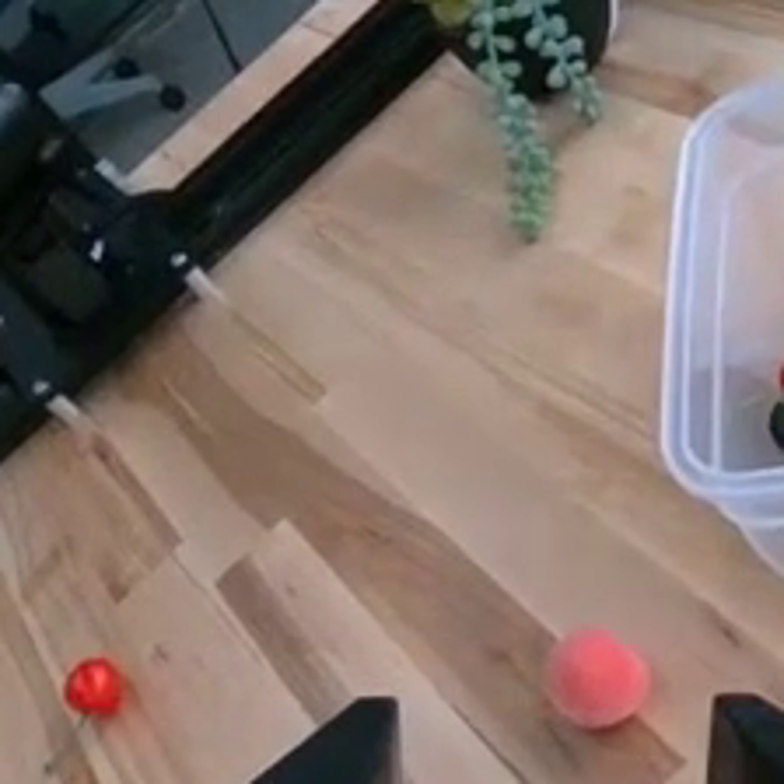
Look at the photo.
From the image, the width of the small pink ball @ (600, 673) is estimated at 1.3 in.
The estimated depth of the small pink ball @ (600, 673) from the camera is 14.4 in.
